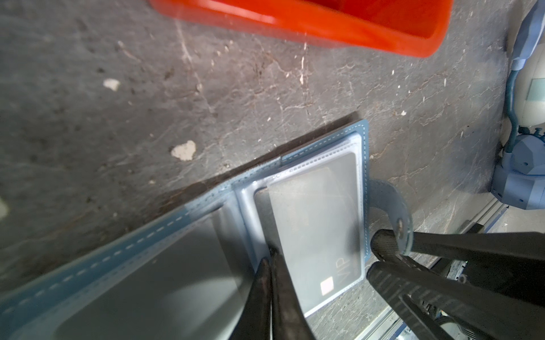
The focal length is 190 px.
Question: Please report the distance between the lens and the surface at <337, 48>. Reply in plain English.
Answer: The estimated depth of the surface at <337, 48> from the camera is 9.4 centimeters.

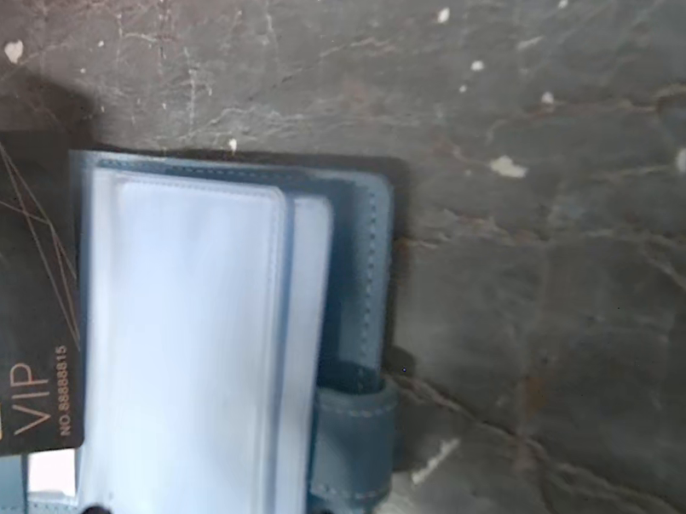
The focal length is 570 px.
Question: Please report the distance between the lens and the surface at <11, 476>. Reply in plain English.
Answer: The estimated depth of the surface at <11, 476> from the camera is 15.3 centimeters.

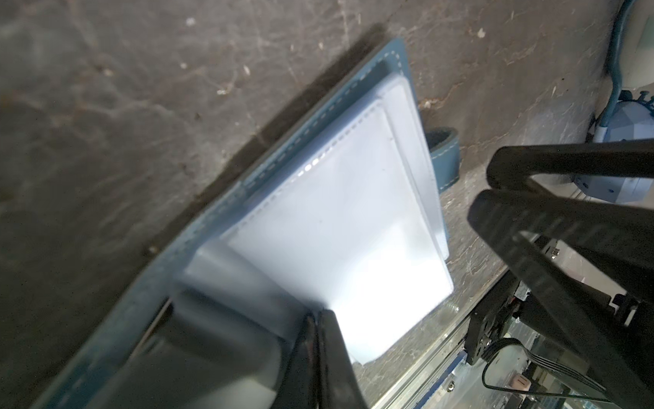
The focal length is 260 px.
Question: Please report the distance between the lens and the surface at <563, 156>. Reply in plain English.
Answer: The estimated depth of the surface at <563, 156> from the camera is 9.7 centimeters.

